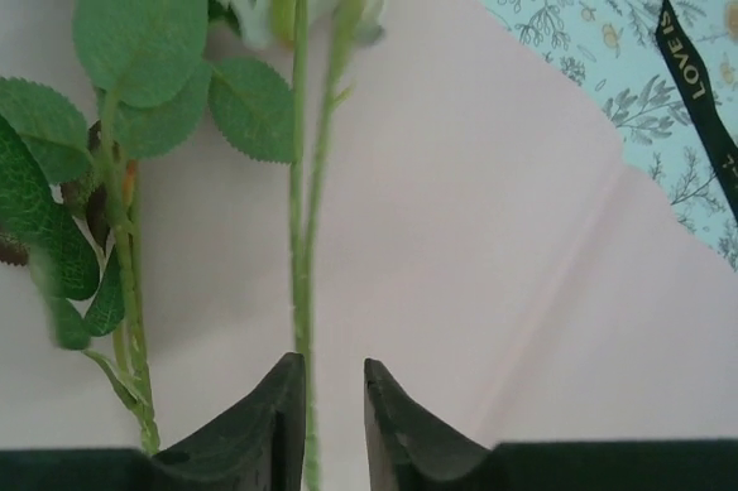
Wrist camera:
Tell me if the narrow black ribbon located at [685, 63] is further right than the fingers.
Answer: yes
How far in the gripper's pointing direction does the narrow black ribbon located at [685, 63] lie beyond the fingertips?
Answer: about 0.221 m
